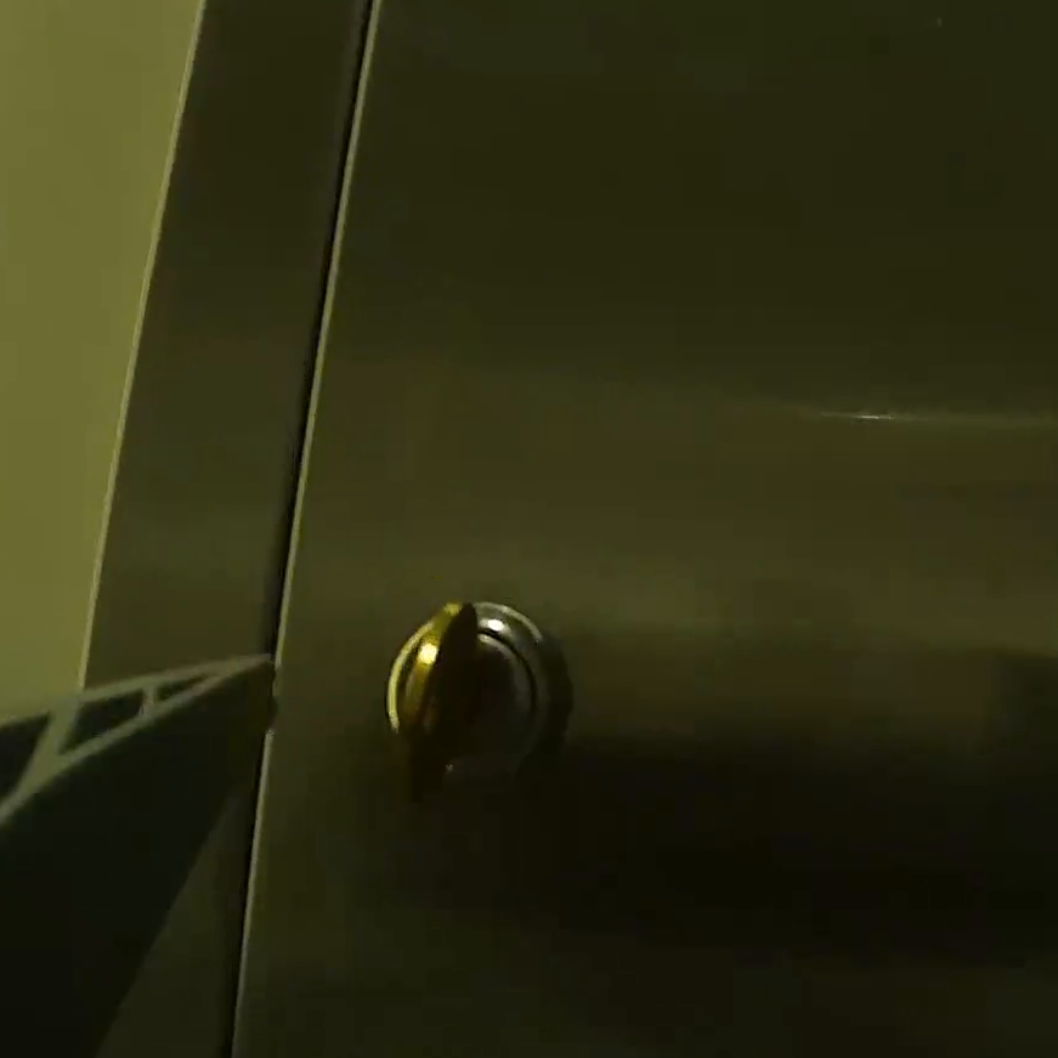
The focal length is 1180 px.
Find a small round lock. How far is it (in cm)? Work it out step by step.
Location: (522, 684)
Endpoints: (474, 601), (481, 796)
Apparent span = √((481 − 474)² + (796 − 601)²) = 195 px
Real span ≈ 2.3 cm
Distance = focal length × real span ÷ apparent span = 1180 × 2.3 ÷ 195 = 13.9 cm
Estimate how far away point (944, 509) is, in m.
0.142
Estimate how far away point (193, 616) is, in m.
0.147
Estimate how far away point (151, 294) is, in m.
0.157
